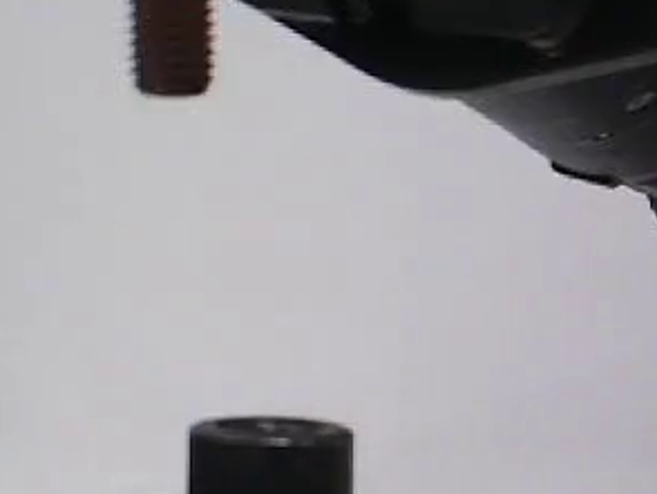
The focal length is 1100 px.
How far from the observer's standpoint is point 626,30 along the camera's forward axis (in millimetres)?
152

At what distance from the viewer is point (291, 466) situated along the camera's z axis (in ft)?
0.337

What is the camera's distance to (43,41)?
72.5cm

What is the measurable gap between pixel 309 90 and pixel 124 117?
5.01 inches

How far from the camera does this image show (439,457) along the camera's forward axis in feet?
2.416

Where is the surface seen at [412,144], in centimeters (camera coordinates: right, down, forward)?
(5.2, -6.4, 69.5)

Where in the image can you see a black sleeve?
(271, 470)

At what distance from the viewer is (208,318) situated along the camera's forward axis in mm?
745

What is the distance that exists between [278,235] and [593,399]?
0.739 feet

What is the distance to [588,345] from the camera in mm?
706

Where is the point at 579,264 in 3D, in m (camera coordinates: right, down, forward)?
(0.154, 0.011, 0.696)

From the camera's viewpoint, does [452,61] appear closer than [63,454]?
Yes

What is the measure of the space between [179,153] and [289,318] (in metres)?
0.132

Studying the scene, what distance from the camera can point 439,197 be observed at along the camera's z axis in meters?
0.700

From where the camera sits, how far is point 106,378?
768 millimetres

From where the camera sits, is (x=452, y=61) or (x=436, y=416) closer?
(x=452, y=61)

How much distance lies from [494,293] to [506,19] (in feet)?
1.859
